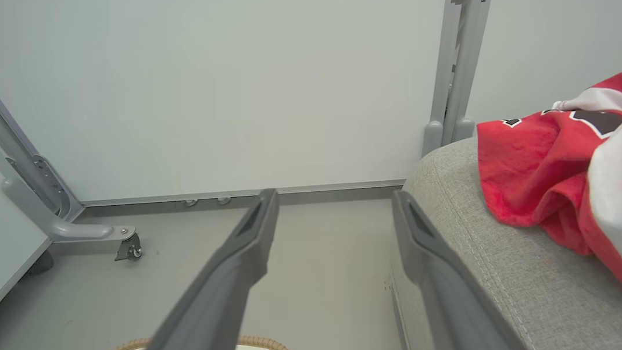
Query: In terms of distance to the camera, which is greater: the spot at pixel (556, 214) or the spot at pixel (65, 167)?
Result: The spot at pixel (65, 167) is the farther one.
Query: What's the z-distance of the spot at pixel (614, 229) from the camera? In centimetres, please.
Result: It's about 14.4 cm away.
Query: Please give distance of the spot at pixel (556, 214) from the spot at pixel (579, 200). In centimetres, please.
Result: They're about 4.3 cm apart.
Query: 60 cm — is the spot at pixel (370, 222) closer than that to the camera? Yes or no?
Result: no
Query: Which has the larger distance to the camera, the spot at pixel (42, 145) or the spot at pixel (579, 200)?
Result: The spot at pixel (42, 145) is further away.
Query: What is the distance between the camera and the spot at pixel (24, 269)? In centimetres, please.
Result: It's about 66.0 cm away.
